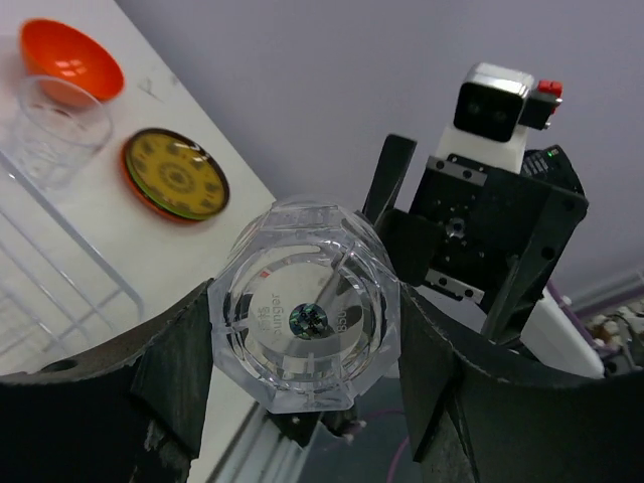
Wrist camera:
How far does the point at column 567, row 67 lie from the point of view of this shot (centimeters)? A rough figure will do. roughly 57 centimeters
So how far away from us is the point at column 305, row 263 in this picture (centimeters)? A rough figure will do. roughly 13 centimeters
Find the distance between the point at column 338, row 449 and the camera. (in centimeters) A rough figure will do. roughly 54 centimeters
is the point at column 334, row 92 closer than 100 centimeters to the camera yes
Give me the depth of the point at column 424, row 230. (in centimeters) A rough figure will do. roughly 28 centimeters
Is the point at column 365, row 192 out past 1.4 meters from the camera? no
